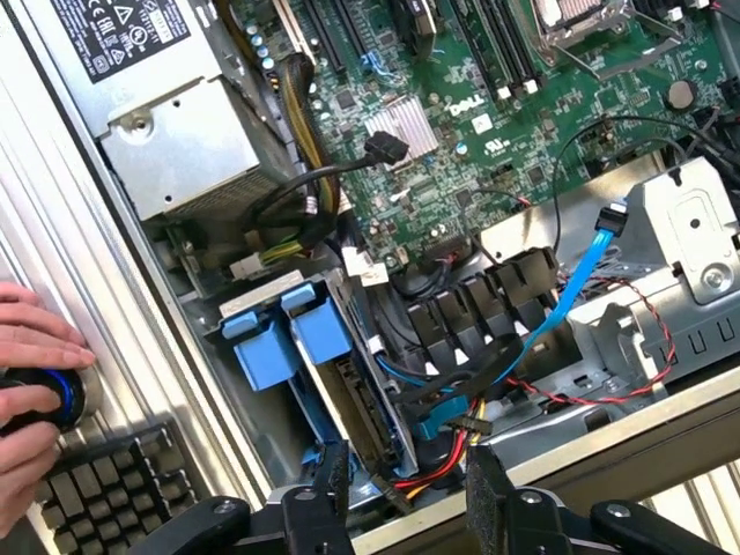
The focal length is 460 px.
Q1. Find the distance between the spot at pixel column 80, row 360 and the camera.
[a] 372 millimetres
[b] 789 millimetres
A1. a

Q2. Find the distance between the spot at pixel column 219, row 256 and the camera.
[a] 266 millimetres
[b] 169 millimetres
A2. a

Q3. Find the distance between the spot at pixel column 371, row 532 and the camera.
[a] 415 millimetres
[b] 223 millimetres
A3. b

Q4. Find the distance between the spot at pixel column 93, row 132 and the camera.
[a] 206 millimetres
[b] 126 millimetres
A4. a

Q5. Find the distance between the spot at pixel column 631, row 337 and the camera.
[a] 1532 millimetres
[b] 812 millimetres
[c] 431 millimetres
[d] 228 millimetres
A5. d

